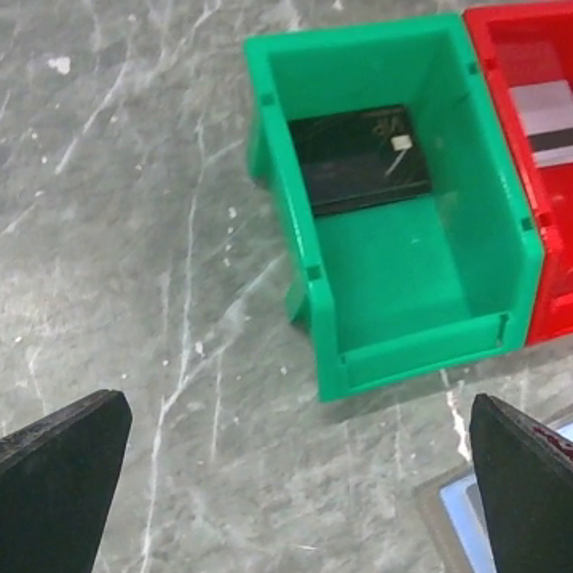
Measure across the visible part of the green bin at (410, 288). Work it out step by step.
Actual size ≈ 18.4 cm
Edge pixels: (345, 27), (439, 367)
Size in pixels = √((439 − 345)² + (367 − 27)²) = 353 px
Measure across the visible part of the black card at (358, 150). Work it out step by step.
Actual size ≈ 6.0 cm
Edge pixels: (351, 112), (370, 204)
Size in pixels = √((370 − 351)² + (204 − 112)²) = 94 px
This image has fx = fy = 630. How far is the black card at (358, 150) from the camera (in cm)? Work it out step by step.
Depth = focal length × actual size / size in pixels = 630 × 6.0 / 94 = 40.2 cm
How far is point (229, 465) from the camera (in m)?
0.34
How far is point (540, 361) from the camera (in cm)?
38.3
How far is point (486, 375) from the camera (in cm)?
37.5
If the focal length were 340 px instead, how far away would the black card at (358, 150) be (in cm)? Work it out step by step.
Depth = focal length × actual size / size in pixels = 340 × 6.0 / 94 = 21.7 cm
